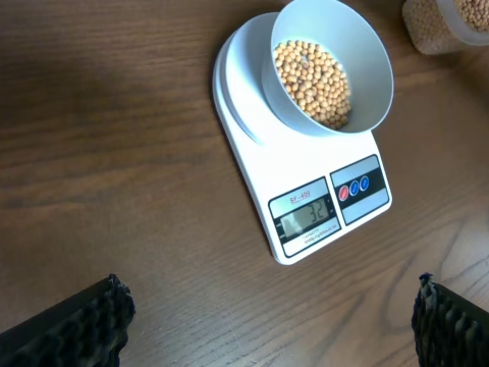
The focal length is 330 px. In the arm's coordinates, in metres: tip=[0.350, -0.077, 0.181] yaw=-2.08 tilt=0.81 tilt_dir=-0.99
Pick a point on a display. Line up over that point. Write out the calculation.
Display: pixel (310, 213)
Spot straight below the gripper: (168, 278)
Offset right in the image ≈ 0.120 m
Offset up in the image ≈ 0.058 m
Image right, in the arm's axes = (cos(yaw), sin(yaw)) = (cos(-2.08), sin(-2.08)) = (-0.487, -0.873)
Image up, in the arm's axes = (-sin(yaw), cos(yaw)) = (0.873, -0.487)
Move = offset right × image right + offset up × image up = 0.120 × (-0.487, -0.873) + 0.058 × (0.873, -0.487) = (-0.008, -0.133) m
Target = tip + move = (0.350, -0.077) + (-0.008, -0.133) = (0.342, -0.210) m
Distance to move = √((-0.008)² + (-0.133)²) = 0.133 m
Lined up to begin with (within 0.02 m)? 0.133 ≥ 0.02, so no
